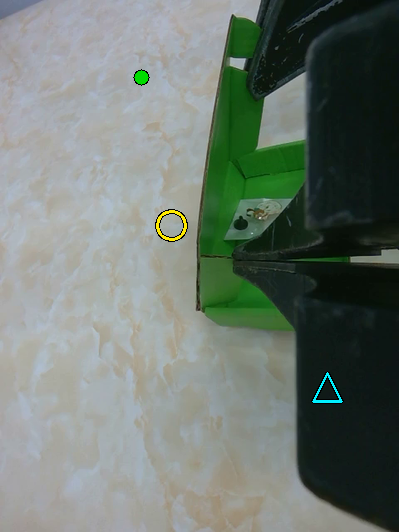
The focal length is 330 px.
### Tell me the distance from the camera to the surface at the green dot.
Approximately 14.9 inches.

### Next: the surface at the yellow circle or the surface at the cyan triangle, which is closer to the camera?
The surface at the cyan triangle.

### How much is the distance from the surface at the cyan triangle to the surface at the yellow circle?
Approximately 9.6 inches.

